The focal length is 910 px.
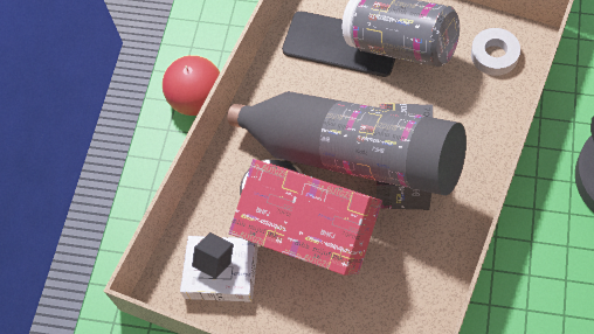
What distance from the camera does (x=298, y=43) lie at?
128.0 centimetres

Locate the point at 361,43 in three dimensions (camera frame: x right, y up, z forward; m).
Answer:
(0.087, 0.166, 1.214)

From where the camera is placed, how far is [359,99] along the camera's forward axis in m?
1.242

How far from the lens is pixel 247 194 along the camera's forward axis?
1071mm

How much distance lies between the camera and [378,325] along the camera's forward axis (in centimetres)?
110.2

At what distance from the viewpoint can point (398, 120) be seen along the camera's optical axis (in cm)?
105.6

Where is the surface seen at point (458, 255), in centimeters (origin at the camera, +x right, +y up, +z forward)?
(20.4, -11.1, 113.2)

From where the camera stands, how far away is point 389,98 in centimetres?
123.9

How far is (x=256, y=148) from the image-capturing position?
122.1 cm

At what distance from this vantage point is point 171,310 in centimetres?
113.2

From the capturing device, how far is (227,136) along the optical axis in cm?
123.3

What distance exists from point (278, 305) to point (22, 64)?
31.34 inches

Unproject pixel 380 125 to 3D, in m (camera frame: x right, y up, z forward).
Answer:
(0.098, 0.049, 1.059)
